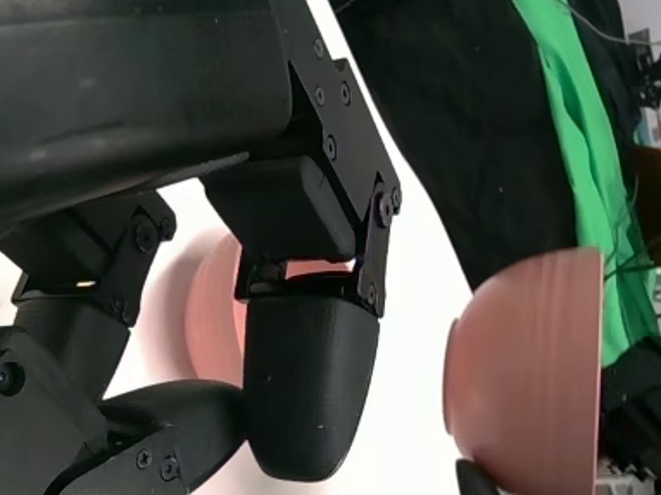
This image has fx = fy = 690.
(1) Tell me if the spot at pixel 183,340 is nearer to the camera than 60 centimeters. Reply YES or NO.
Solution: YES
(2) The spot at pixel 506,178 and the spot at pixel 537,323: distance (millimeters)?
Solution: Around 677 millimeters.
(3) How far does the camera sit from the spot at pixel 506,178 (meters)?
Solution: Depth: 0.897 meters.
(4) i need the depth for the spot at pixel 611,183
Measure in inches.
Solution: It's about 40.3 inches away.
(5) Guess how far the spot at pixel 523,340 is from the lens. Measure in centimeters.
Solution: It's 24.8 centimeters away.
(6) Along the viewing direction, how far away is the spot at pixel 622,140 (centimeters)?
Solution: Around 117.3 centimeters.
